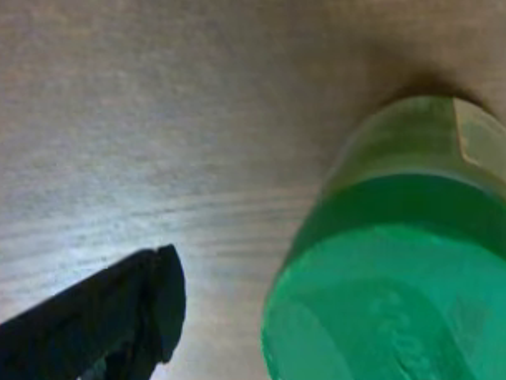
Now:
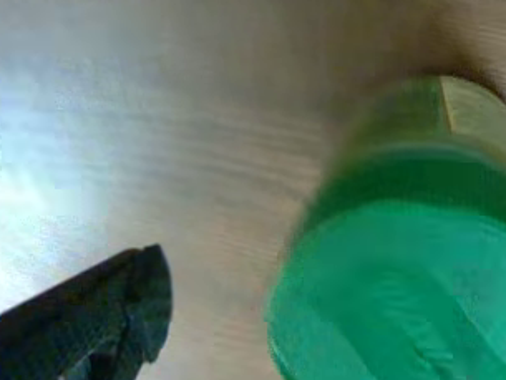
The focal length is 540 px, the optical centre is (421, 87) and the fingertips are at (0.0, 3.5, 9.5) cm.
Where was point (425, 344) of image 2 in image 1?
[413, 363]
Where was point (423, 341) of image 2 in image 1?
[412, 360]
